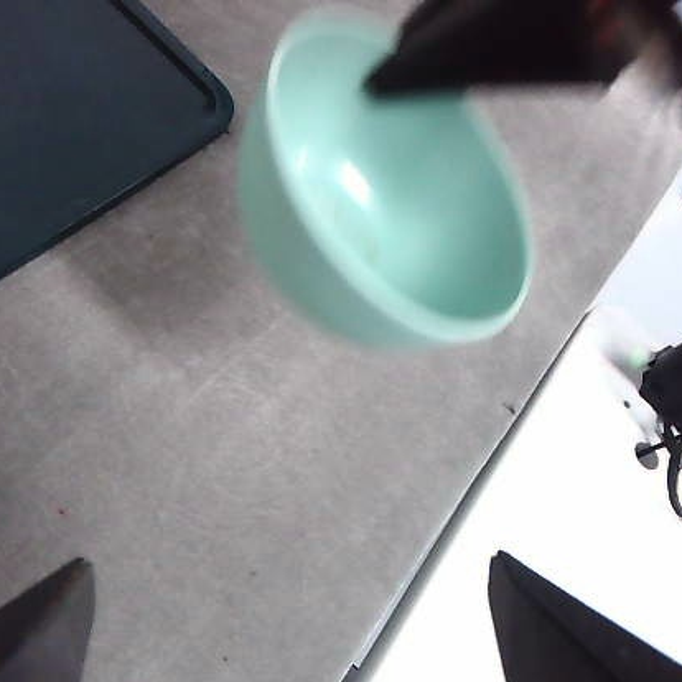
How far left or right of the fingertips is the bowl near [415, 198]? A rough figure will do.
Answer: It's 6 cm to the right.
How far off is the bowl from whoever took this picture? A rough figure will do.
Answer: Depth: 35 cm.
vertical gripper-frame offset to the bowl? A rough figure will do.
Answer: Nudge it 4 cm up.
